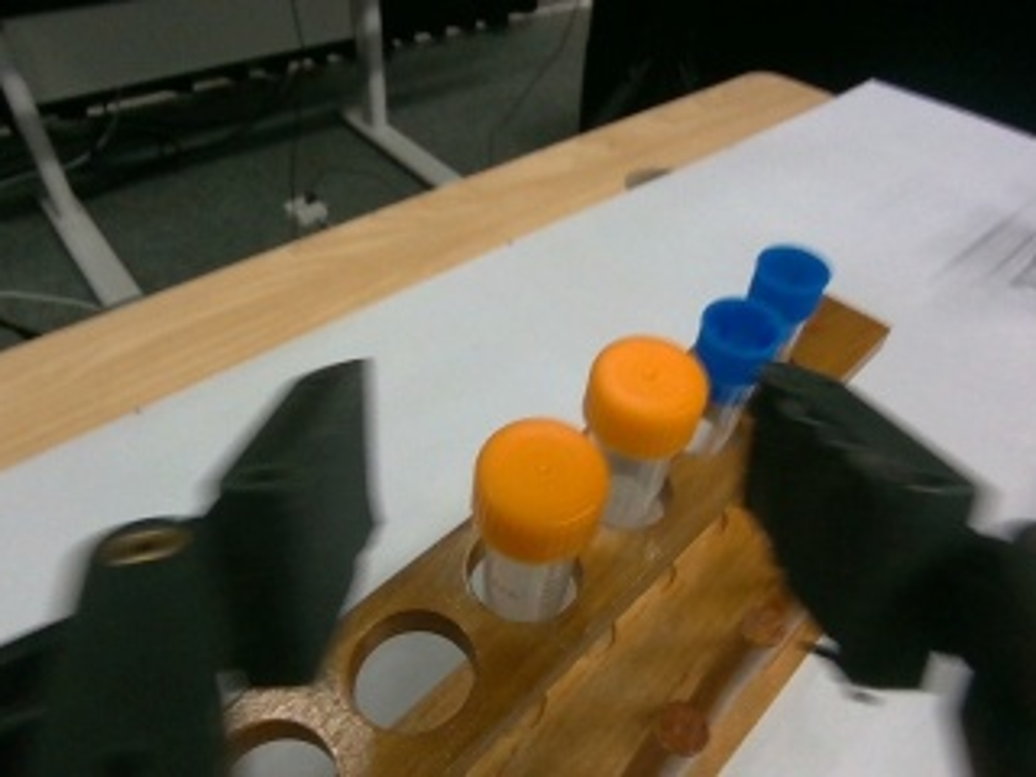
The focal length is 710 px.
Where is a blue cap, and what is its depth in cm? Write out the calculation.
Pixel: (739, 328)
Opposite edges: (723, 399), (749, 303)
Apparent span = √((749 − 723)² + (399 − 303)²) = 99 px
True span ≈ 2.1 cm
Depth = focal length × true span / apparent span = 710 × 2.1 / 99 = 15.1 cm
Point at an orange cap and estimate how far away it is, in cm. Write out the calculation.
Pixel: (539, 493)
Opposite edges: (540, 419), (540, 561)
Apparent span = 561 − 419 = 142 px
True span ≈ 2.2 cm
Depth = focal length × true span / apparent span = 710 × 2.2 / 142 = 11.0 cm
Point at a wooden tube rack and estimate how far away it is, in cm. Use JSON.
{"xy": [626, 687], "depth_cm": 19.5}
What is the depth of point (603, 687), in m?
0.194
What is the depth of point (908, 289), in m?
0.365
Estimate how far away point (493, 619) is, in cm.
13.2
